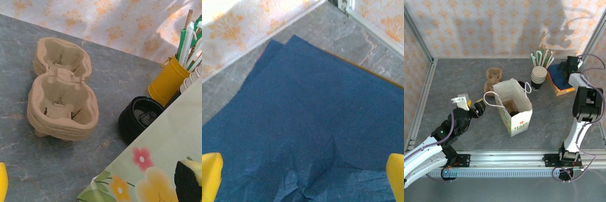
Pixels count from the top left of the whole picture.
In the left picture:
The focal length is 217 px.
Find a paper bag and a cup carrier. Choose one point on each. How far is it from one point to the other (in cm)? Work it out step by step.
Paper bag: pixel (200, 142), depth ≈ 15.6 cm
Cup carrier: pixel (63, 100), depth ≈ 37.1 cm
Offset across the image ≈ 12.5 cm
Depth offset = 37.1 - 15.6 = 21.5 cm
Distance = sqrt(offset across the image^2 + depth offset^2) = sqrt(12.5^2 + 21.5^2) = 24.9 cm
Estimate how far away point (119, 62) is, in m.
0.627
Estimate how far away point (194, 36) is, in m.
0.465
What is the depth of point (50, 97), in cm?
36.4
